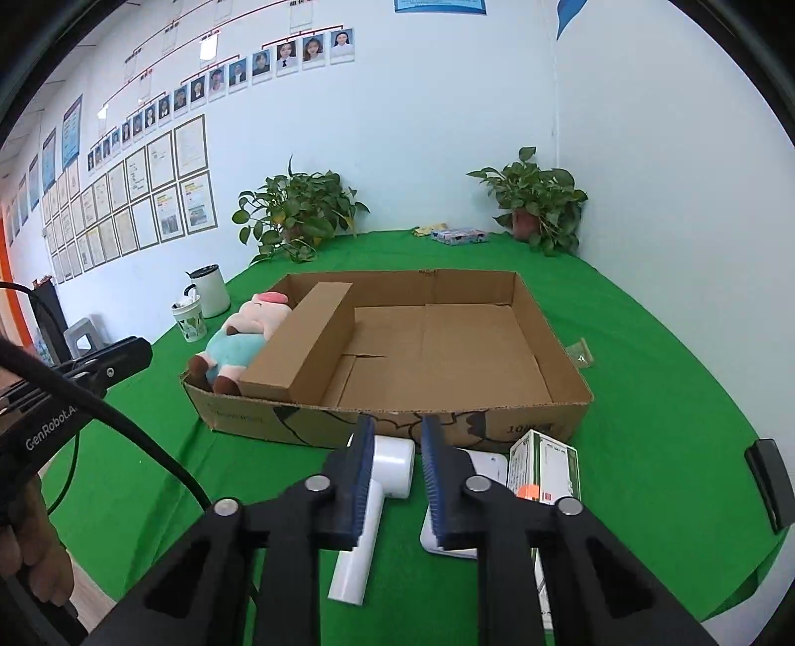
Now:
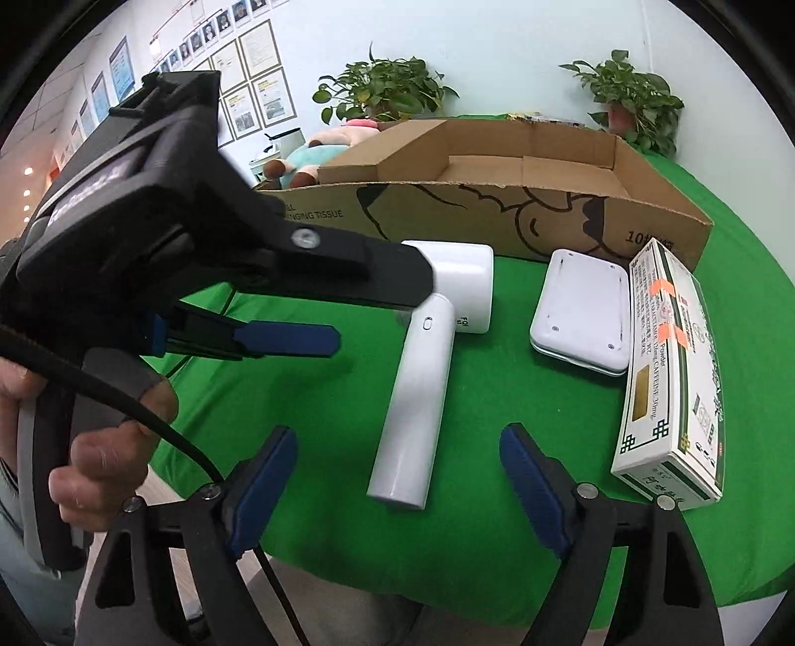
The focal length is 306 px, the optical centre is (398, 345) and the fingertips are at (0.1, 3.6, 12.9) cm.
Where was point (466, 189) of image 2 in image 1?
[365, 415]
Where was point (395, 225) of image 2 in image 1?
[308, 432]
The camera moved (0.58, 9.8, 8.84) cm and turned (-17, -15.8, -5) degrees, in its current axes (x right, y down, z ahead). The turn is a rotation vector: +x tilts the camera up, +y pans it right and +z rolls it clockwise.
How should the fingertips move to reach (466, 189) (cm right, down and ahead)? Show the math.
In image 1: (365, 415)
Lens distortion: too large to triangulate
Estimated depth ≈ 20.3 cm
Right of the camera ≈ 5.1 cm
Down from the camera ≈ -11.6 cm
From the fingertips = (right, down, depth) - fingertips = (5.1, -11.6, 20.3) - (0.1, 3.6, 12.9) = (5.0, -15.2, 7.4) cm
Between the fingers? no
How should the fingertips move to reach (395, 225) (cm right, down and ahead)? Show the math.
In image 1: (308, 432)
Lens distortion: too large to triangulate
Estimated depth ≈ 25.5 cm
Right of the camera ≈ -0.3 cm
Down from the camera ≈ -10.6 cm
From the fingertips = (right, down, depth) - fingertips = (-0.3, -10.6, 25.5) - (0.1, 3.6, 12.9) = (-0.4, -14.2, 12.6) cm
Between the fingers? no
